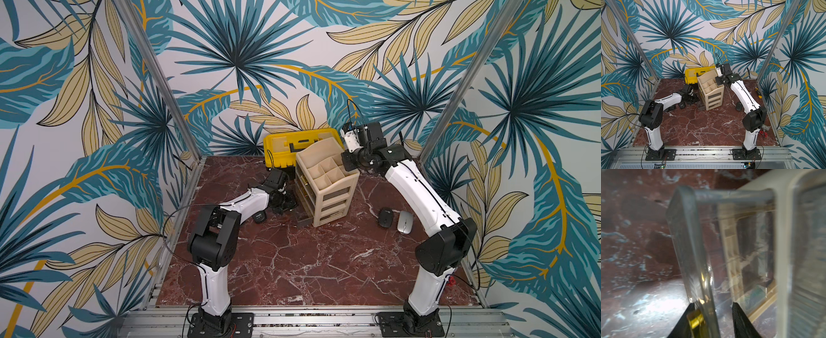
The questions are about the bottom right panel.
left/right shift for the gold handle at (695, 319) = left: 1.4 cm
